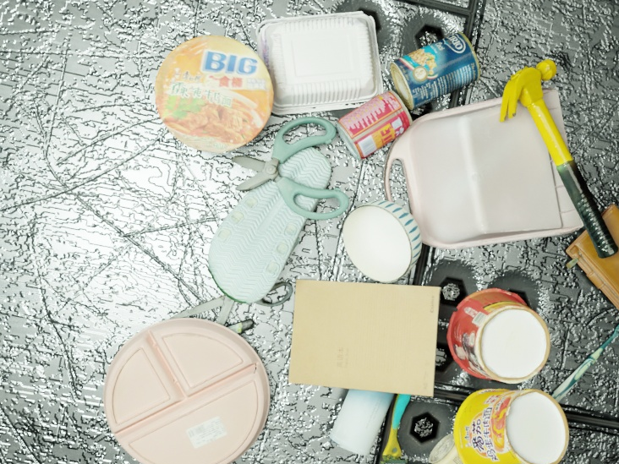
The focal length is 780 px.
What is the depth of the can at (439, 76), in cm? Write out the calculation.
Edge pixels: (394, 89), (474, 53)
Physical size parallel to the image plane ≈ 12.6 cm
Size in pixels = √((474 − 394)² + (89 − 53)²) = 88 px
Distance from the camera = focal length × physical size / size in pixels = 780 × 12.6 / 88 = 111.7 cm
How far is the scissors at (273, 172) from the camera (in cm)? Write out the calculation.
Edge pixels: (241, 190), (340, 190)
Physical size parallel to the image plane ≈ 13.7 cm
Size in pixels = 340 − 241 = 99 px
Distance from the camera = focal length × physical size / size in pixels = 780 × 13.7 / 99 = 107.9 cm
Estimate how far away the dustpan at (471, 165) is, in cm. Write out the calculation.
Edge pixels: (385, 196), (569, 196)
Physical size parallel to the image plane ≈ 27.5 cm
Size in pixels = 569 − 385 = 184 px
Distance from the camera = focal length × physical size / size in pixels = 780 × 27.5 / 184 = 116.6 cm
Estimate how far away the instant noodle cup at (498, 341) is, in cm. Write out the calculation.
Edge pixels: (446, 337), (550, 337)
Physical size parallel to the image plane ≈ 14.8 cm
Size in pixels = 550 − 446 = 104 px
Distance from the camera = focal length × physical size / size in pixels = 780 × 14.8 / 104 = 111.0 cm
